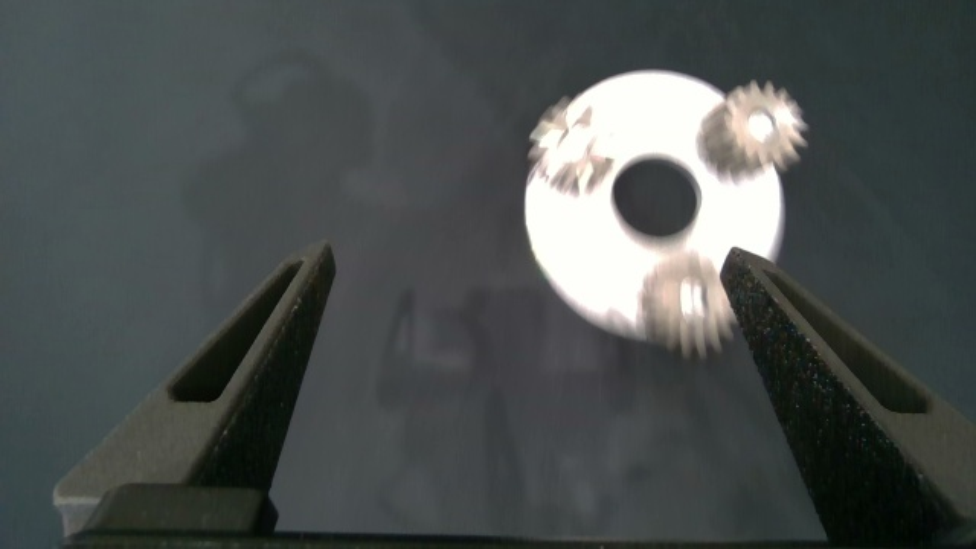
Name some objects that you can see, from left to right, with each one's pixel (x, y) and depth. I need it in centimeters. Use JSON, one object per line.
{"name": "small metal gear", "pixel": [563, 151], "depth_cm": 23.8}
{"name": "white round disc", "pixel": [587, 253], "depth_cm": 25.9}
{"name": "small metal gear", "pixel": [685, 305], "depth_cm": 24.6}
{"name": "small metal gear", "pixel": [755, 128], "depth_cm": 23.9}

